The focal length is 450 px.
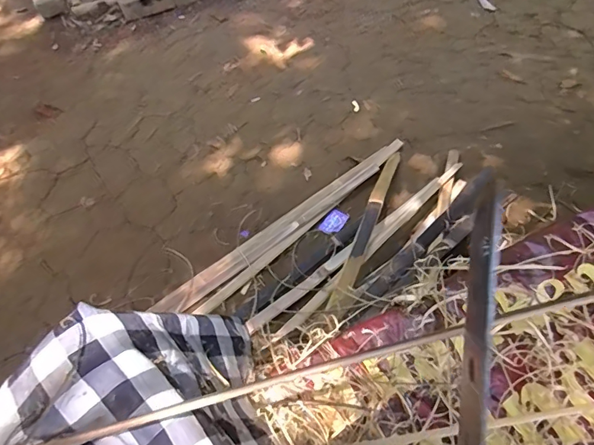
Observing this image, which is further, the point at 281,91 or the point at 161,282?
the point at 281,91

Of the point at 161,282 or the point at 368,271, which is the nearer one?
the point at 368,271

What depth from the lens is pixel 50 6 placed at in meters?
1.967

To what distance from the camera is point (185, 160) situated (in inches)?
57.94

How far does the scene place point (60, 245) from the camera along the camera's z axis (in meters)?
1.360

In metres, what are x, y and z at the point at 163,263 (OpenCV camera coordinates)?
(-0.367, 0.113, 1.269)

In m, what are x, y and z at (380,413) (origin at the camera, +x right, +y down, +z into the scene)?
(0.108, 0.246, 0.568)

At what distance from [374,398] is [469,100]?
1.162m

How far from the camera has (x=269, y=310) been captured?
44.52 inches

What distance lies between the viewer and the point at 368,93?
1.504 metres

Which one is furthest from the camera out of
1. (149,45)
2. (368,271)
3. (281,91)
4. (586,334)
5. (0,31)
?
(0,31)

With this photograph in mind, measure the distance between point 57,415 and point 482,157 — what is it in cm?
121.4

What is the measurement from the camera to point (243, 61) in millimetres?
1677

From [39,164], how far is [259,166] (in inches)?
30.45

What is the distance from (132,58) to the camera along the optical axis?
1.777 m

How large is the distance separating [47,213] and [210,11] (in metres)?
1.051

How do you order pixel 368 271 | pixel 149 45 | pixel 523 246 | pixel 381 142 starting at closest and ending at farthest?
pixel 523 246 < pixel 368 271 < pixel 381 142 < pixel 149 45

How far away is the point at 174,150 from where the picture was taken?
1.497 metres

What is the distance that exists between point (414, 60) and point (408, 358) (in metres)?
1.246

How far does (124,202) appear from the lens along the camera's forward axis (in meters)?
1.426

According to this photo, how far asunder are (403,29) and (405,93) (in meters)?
0.329

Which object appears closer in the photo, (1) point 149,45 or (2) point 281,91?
(2) point 281,91

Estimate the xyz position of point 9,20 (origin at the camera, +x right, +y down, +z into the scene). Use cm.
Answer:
(-124.0, -87.7, 204.4)
